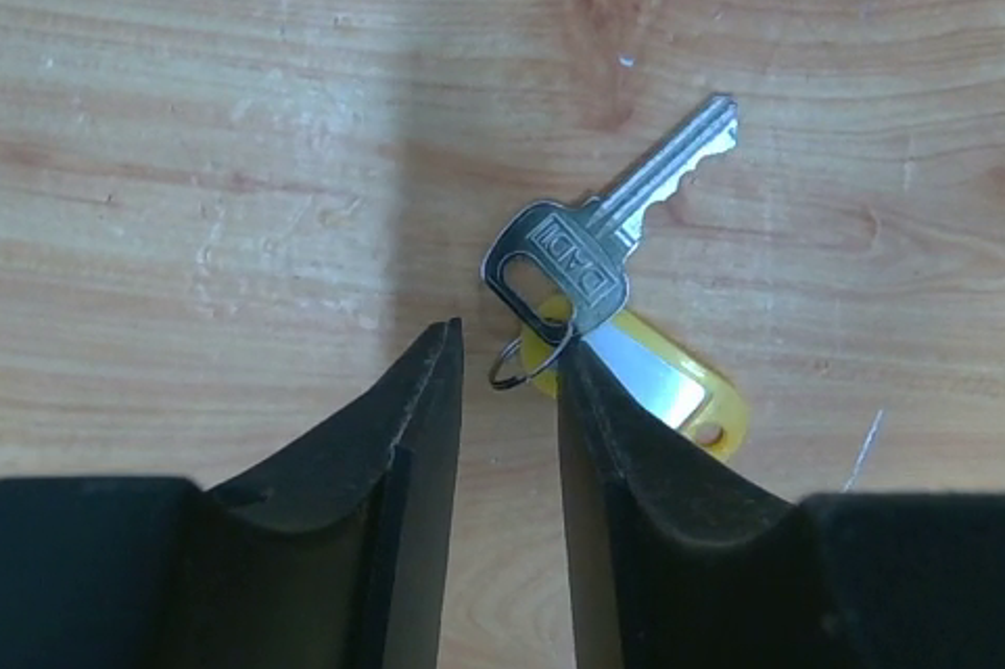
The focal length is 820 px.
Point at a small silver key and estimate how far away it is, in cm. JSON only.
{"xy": [581, 247], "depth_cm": 14.7}
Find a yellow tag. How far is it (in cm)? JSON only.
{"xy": [688, 394], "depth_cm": 15.5}
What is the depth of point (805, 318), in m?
0.15
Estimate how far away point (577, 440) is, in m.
0.10
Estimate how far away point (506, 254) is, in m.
0.15
